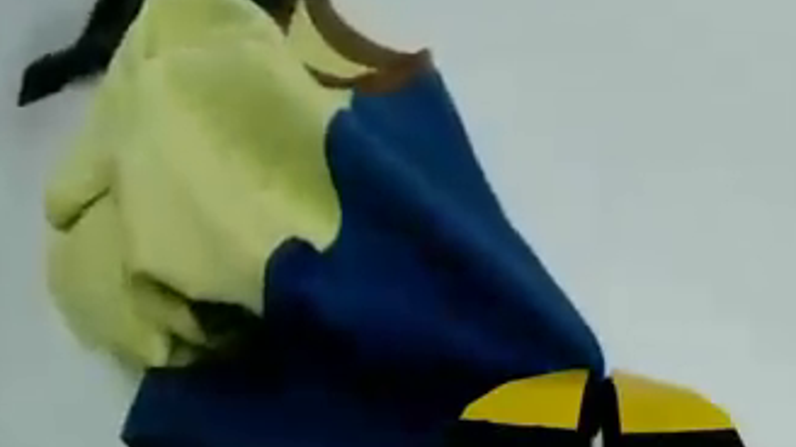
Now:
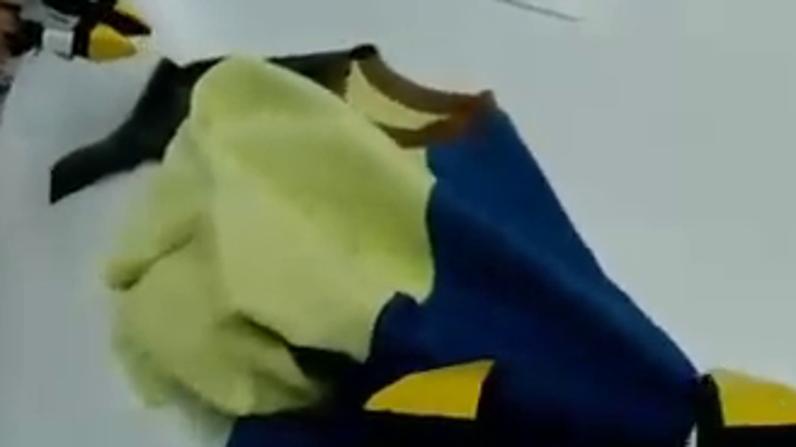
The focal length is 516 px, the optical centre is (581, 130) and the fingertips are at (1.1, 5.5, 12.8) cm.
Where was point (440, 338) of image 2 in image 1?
[338, 299]
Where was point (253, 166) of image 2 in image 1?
[185, 109]
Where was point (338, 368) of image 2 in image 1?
[238, 320]
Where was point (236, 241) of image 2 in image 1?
[149, 186]
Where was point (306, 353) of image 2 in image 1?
[203, 305]
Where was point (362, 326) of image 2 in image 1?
[256, 279]
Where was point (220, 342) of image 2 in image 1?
[136, 288]
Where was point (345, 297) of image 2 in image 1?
[246, 249]
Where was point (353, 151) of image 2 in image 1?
[279, 97]
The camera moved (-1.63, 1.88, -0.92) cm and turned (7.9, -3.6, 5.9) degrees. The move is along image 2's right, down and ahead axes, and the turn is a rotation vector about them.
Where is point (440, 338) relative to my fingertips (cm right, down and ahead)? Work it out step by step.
Match in image 1: (338, 299)
Lens distortion: too large to triangulate
Depth ~ 15.1 cm
Right of the camera ~ -4.5 cm
Down from the camera ~ 6.7 cm
Offset = (right, down, depth) - fingertips = (-4.5, 6.7, 15.1) - (1.1, 5.5, 12.8) = (-5.6, 1.2, 2.3) cm
If I closed now, would that point be between the fingertips? no
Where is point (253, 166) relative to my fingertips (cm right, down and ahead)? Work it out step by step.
Match in image 1: (185, 109)
Lens distortion: large, but it mostly cancels out here
Corrected for the turn = (185, 109) rotated by (-7.9, 3.6, -5.9) degrees = (234, 217)
Parallax in y = 217 - 166 = 51 px
Pixels from centre = 217 - 130 = 87 px
Depth = (focal length * move down - pixels from centre * move ahead) / parallax = (516 * 1.88 - 87 * (-0.92)) / 51 = (970.08 - (-80.04)) / 51 = 1050.12 / 51 = 20.6 cm
Right of the camera ~ -15.4 cm
Down from the camera ~ 1.7 cm
Offset = (right, down, depth) - fingertips = (-15.4, 1.7, 20.6) - (1.1, 5.5, 12.8) = (-16.5, -3.8, 7.8) cm
If I closed now, would that point be between the fingertips? no
